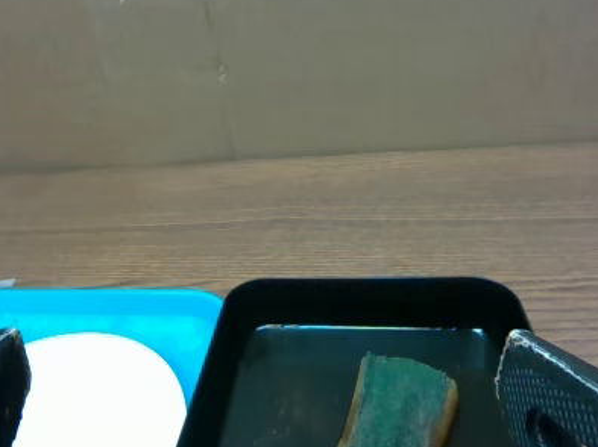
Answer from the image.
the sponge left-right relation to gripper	Right
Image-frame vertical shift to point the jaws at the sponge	Down
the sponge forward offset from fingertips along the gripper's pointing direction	4.6 inches
